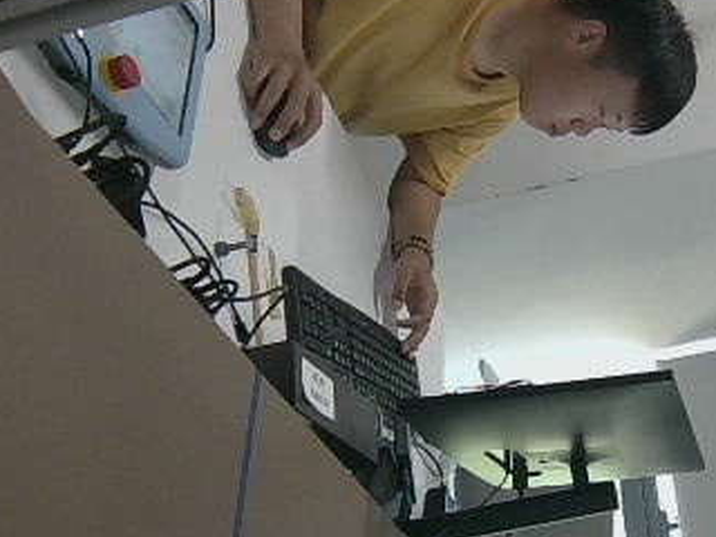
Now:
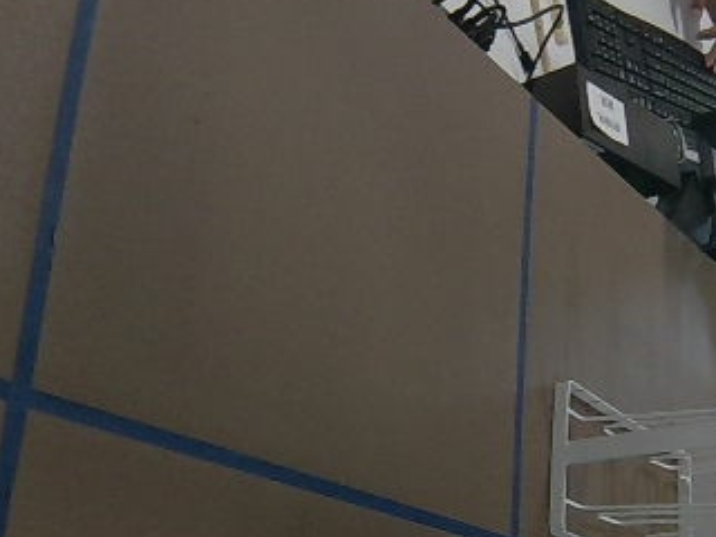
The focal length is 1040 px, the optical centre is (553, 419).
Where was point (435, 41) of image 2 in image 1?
[168, 307]
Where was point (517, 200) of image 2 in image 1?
[233, 468]
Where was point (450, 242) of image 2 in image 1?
[165, 509]
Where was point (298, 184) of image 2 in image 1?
[18, 440]
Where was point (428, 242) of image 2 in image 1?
[143, 508]
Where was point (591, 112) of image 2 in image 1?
[304, 387]
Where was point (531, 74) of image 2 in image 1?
[246, 345]
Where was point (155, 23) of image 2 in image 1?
out of view
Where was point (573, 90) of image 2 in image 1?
[288, 364]
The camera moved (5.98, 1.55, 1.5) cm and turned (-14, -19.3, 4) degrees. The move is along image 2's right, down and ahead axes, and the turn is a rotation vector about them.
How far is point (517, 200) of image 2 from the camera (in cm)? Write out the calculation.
In image 1: (233, 468)
Lens distortion: small
Without the rotation = (233, 468) rotated by (14, 19.3, -4) degrees = (587, 222)
Disparity in x = 587 - 517 = 70 px
Pixels from centre = 587 - 553 = 34 px
Depth = (focal length · move right - pixels from centre · move ahead) / disparity = (1040 · 5.98 - 34 · 1.5) / 70 = (6219.2 - 51) / 70 = 6168.2 / 70 = 88.1 cm
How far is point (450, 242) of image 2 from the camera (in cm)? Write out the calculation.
In image 1: (165, 509)
Lens distortion: small
Without the rotation = (165, 509) rotated by (14, 19.3, -4) degrees = (530, 267)
Disparity in x = 530 - 450 = 80 px
Pixels from centre = 530 - 553 = -23 px
Depth = (focal length · move right - pixels from centre · move ahead) / disparity = (1040 · 5.98 - (-23) · 1.5) / 80 = (6219.2 - (-34.5)) / 80 = 6253.7 / 80 = 78.2 cm
